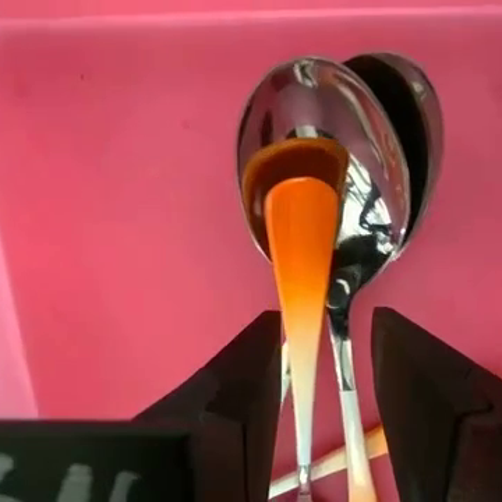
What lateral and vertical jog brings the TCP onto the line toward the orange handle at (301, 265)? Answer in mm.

6 millimetres left and 20 millimetres up.

